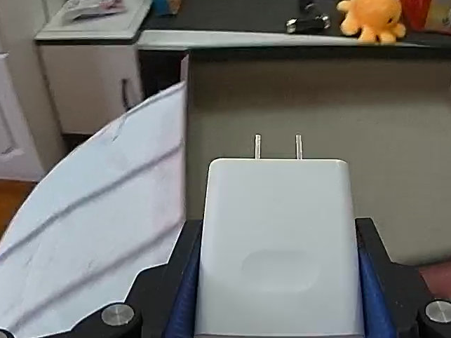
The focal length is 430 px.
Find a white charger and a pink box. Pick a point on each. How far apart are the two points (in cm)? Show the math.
White charger: at (281, 255), depth ≈ 9.9 cm
Pink box: at (369, 164), depth ≈ 35.0 cm
Gap in the image plane ≈ 7.7 cm
Depth gap = 35.0 - 9.9 = 25.1 cm
Distance = √(gap in the image plane² + depth gap²) = √(7.7² + 25.1²) = 26.3 cm
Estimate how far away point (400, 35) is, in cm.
119.4
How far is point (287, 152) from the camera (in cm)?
35.5
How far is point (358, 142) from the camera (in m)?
0.372
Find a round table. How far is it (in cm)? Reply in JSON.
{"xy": [88, 220], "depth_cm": 28.6}
